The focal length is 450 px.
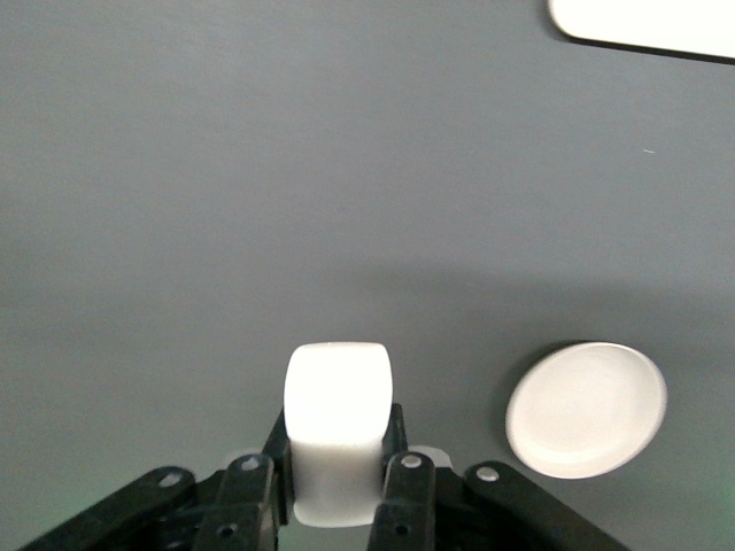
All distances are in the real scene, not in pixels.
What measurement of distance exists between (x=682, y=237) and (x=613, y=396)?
0.213 metres

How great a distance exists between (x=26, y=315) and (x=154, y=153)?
240 millimetres

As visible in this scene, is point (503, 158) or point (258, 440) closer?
point (503, 158)

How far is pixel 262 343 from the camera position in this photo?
20.56 inches

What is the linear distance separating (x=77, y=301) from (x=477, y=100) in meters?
0.485

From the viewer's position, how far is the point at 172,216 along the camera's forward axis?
471 millimetres

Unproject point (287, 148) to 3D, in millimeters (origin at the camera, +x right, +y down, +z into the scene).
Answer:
(-86, -136, 457)

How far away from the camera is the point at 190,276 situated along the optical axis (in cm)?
49.2

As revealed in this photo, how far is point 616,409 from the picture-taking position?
572 mm

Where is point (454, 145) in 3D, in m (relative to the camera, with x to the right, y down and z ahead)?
(0.087, -0.142, 0.465)

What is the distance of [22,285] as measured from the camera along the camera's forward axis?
484 millimetres

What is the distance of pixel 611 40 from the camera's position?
1.438 feet

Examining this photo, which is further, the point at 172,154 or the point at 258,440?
the point at 258,440

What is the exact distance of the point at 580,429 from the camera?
579 mm

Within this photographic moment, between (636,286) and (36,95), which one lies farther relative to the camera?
(636,286)

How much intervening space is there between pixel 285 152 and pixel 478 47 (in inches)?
8.61

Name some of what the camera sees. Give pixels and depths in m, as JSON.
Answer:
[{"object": "bun", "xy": [335, 428], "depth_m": 0.140}]

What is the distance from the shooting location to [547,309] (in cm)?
53.0
